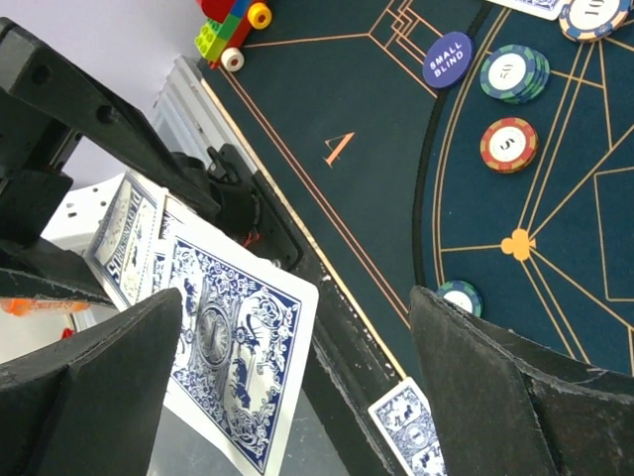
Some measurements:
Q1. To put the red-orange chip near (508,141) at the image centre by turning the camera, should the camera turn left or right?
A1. Right.

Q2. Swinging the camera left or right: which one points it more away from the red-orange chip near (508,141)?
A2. Left.

